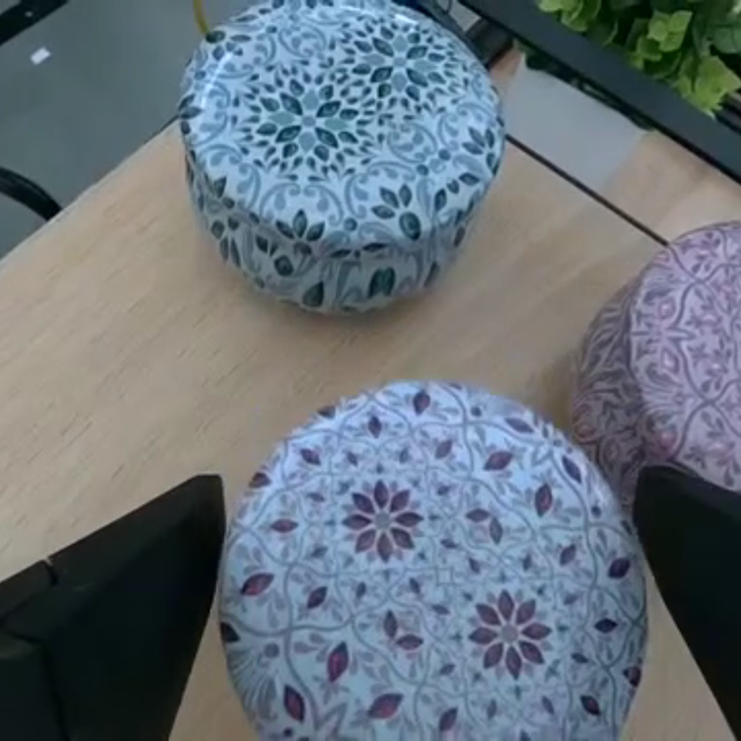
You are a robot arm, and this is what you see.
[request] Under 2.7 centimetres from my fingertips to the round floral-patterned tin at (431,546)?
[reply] Yes
